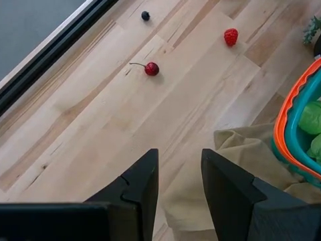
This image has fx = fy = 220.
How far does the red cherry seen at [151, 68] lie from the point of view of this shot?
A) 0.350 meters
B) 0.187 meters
A

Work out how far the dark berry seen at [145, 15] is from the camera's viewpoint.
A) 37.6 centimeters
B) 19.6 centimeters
A

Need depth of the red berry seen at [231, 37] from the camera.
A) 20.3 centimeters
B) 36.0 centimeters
B

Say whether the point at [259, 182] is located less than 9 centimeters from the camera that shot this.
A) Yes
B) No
A

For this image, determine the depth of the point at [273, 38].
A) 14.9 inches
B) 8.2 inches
A

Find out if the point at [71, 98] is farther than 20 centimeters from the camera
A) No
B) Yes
B

